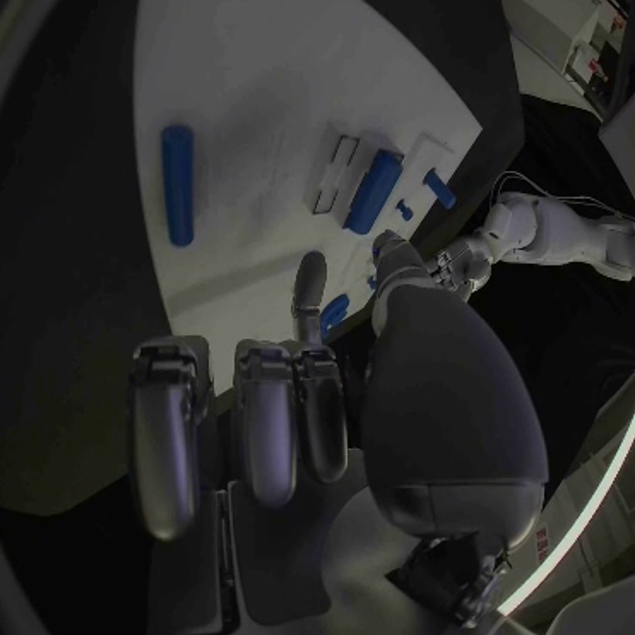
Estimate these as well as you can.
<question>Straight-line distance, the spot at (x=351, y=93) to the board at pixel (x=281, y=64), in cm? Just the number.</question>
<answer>5.3</answer>
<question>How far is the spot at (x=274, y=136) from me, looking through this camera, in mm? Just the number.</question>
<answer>116</answer>
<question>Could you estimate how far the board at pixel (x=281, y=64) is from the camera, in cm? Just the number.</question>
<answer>8.7</answer>
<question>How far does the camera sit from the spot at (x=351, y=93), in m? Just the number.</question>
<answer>0.119</answer>
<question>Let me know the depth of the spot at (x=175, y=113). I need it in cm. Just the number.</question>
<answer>7.6</answer>
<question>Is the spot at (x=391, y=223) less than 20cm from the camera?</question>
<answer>no</answer>
